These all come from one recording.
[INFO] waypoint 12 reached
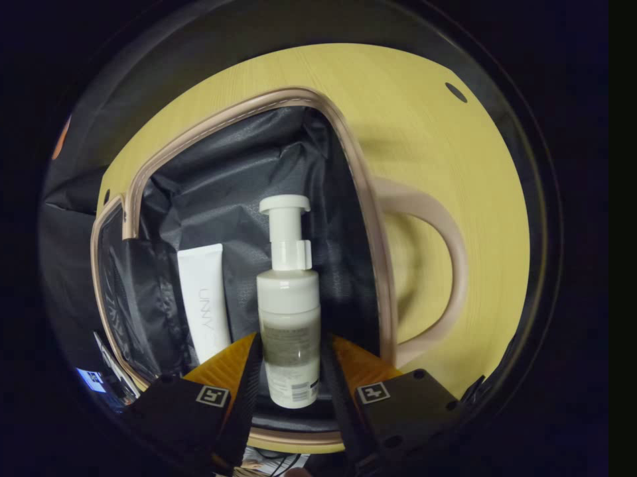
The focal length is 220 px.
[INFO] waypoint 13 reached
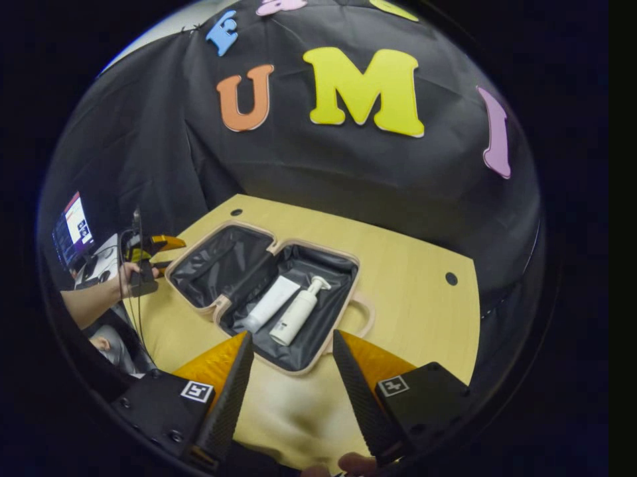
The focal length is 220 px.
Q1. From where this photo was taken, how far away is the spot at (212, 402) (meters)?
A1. 0.052 m

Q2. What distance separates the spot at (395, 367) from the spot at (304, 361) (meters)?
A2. 0.343 m

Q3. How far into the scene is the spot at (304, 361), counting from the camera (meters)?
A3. 0.362 m

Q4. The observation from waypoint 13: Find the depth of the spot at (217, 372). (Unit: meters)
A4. 0.076 m

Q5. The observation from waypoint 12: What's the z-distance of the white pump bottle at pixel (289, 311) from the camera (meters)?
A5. 0.104 m

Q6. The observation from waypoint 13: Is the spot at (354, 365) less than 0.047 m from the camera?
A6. No

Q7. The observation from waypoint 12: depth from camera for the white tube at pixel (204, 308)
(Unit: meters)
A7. 0.184 m

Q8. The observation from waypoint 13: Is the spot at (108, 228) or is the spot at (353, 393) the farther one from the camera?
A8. The spot at (108, 228)

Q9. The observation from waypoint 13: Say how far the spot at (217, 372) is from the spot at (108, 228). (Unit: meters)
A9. 1.220 m

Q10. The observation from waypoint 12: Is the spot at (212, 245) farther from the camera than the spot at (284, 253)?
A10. Yes

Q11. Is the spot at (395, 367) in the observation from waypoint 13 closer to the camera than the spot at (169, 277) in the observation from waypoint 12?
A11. Yes

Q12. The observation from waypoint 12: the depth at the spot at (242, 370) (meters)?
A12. 0.077 m

